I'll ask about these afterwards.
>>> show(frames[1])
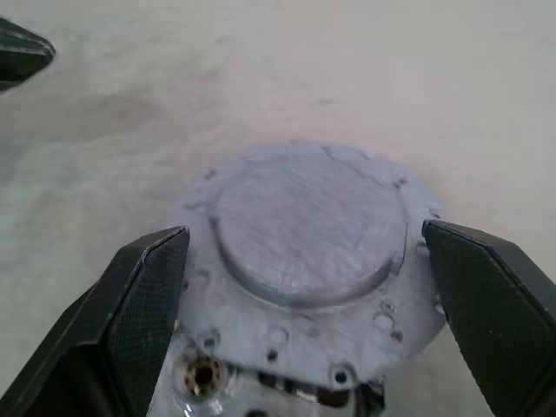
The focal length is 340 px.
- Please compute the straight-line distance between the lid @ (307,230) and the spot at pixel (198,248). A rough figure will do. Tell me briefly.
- Around 3 centimeters, point to point.
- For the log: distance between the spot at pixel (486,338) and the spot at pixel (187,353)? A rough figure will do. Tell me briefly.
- 7 centimeters
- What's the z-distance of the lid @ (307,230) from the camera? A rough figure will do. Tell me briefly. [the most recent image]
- Depth: 10 centimeters.
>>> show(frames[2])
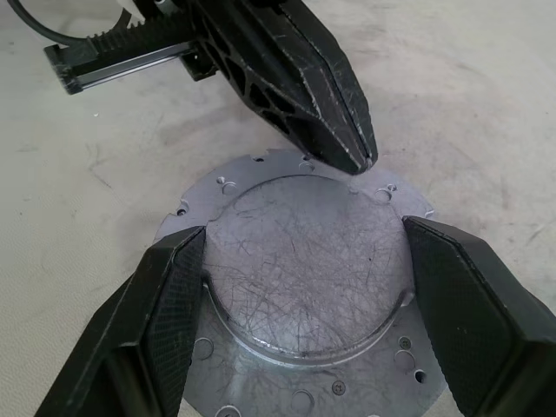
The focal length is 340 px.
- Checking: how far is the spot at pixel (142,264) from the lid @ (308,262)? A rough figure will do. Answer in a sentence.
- That's roughly 5 centimeters.
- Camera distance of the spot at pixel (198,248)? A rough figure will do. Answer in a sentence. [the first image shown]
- I'd estimate 10 centimeters.
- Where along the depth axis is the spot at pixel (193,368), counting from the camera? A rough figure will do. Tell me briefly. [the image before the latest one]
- 9 centimeters.
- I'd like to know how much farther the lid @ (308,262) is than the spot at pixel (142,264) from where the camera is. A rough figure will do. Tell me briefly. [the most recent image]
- 2 centimeters behind.
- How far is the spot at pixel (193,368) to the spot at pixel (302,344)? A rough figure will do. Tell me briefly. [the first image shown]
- Around 3 centimeters.
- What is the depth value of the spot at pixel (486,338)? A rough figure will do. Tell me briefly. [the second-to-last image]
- Depth: 7 centimeters.
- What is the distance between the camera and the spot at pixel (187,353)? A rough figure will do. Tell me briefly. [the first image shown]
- Roughly 9 centimeters from the viewpoint.
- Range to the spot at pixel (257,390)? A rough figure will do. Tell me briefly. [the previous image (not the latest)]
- Roughly 9 centimeters from the viewpoint.
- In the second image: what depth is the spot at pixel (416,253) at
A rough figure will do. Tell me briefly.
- Estimated at 10 centimeters.
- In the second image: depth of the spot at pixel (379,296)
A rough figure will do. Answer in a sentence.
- Its depth is about 9 centimeters.
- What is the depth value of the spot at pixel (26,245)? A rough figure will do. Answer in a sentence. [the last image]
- It's about 13 centimeters away.
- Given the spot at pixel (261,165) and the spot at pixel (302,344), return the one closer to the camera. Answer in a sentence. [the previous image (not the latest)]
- It's the spot at pixel (302,344).
